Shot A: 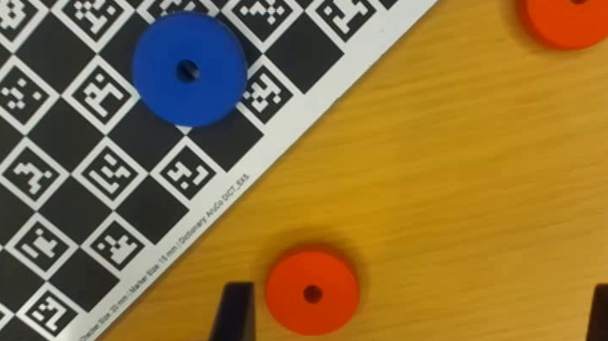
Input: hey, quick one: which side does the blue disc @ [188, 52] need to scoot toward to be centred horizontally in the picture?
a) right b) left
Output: a) right
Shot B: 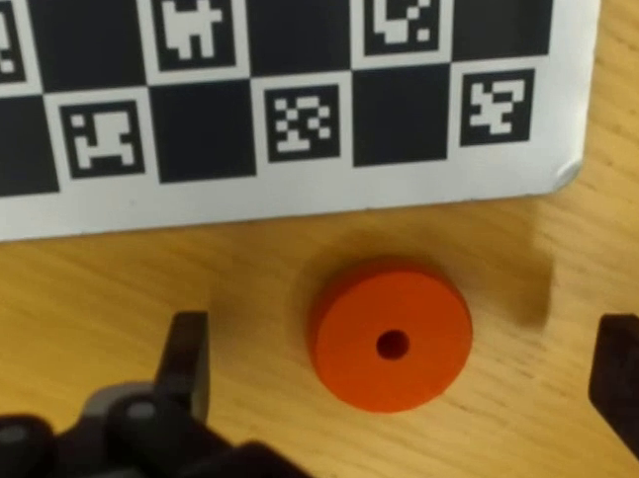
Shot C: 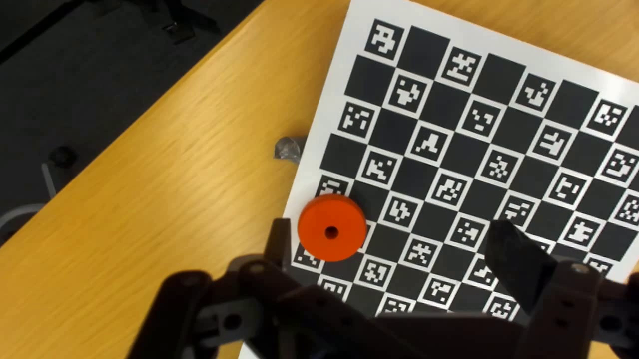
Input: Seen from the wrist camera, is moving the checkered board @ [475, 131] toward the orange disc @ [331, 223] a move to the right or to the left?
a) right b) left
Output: b) left
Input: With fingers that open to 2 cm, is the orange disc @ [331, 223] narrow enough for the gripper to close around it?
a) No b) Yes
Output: a) No
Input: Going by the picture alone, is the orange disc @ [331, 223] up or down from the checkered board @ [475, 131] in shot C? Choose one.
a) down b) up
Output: a) down
